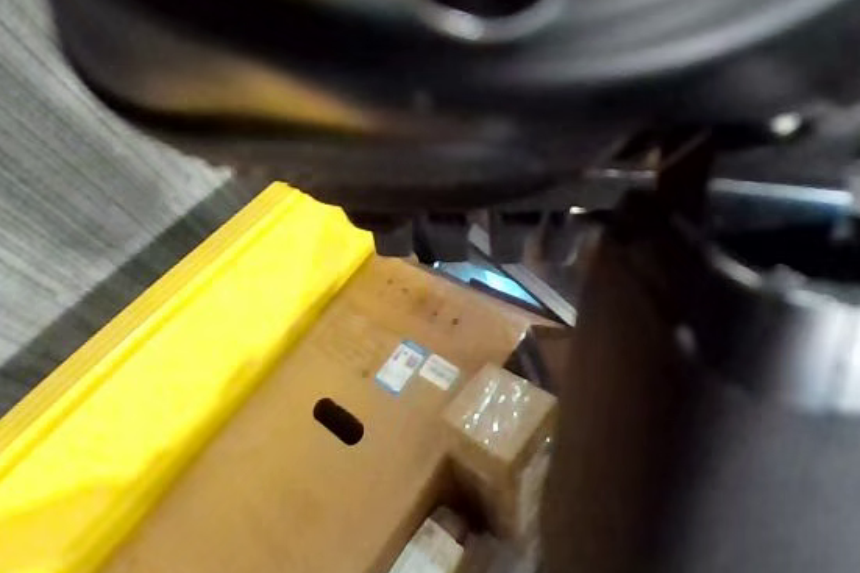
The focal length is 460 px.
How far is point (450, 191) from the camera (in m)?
0.065
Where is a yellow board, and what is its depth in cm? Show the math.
Pixel: (85, 453)
Endpoints: (73, 356), (191, 458)
Apparent span = √((191 - 73)² + (458 - 356)²) = 156 px
Actual span ≈ 17.0 cm
Depth = focal length · actual span / apparent span = 460 · 17.0 / 156 = 50.1 cm
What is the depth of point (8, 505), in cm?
45.0
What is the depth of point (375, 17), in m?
0.042
